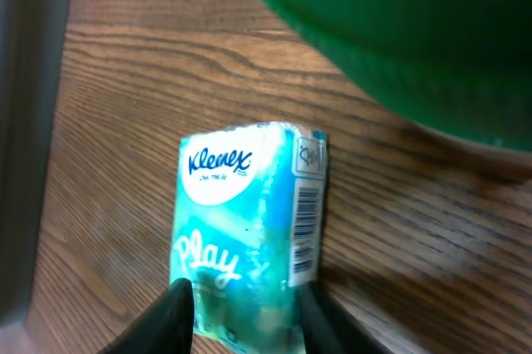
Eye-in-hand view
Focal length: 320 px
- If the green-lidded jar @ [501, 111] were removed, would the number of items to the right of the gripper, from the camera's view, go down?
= yes
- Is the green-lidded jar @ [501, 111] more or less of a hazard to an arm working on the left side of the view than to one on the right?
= less
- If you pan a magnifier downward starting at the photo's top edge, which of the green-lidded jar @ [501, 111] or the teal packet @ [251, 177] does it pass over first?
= the green-lidded jar
